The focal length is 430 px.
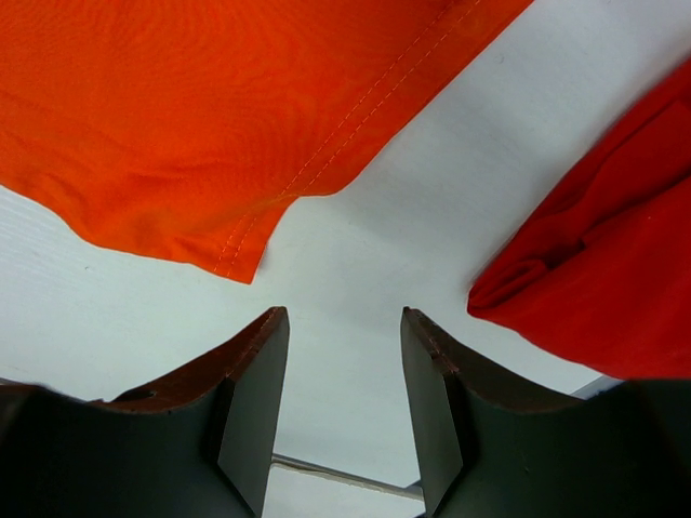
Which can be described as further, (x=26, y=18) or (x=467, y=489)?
(x=26, y=18)

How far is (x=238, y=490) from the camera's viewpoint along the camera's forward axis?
86mm

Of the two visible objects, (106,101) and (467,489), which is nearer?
(467,489)

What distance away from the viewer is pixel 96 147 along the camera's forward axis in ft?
0.55

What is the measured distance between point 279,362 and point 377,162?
92 millimetres

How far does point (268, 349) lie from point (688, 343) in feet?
0.74

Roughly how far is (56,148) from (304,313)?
0.14m

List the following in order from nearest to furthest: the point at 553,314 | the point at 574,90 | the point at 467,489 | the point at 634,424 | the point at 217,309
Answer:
1. the point at 634,424
2. the point at 467,489
3. the point at 574,90
4. the point at 553,314
5. the point at 217,309

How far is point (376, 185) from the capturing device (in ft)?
0.61

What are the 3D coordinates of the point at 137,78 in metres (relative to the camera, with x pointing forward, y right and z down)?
(0.152, -0.075, -0.065)

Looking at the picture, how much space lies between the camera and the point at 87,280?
8.37 inches

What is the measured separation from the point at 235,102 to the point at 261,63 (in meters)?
0.02

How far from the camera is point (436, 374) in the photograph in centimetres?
8.9

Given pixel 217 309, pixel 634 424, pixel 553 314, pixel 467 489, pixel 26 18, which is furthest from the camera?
pixel 217 309

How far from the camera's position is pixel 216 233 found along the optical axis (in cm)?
19.3

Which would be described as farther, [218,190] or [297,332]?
[297,332]

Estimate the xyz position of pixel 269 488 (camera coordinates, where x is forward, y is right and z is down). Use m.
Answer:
(0.372, -0.067, 0.202)

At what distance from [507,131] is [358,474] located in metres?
0.31

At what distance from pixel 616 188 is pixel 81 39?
0.21 metres

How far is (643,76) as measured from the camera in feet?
0.53

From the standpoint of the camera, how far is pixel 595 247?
182mm

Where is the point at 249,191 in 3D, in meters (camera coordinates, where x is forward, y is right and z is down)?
(0.171, -0.039, -0.027)

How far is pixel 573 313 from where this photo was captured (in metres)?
0.21
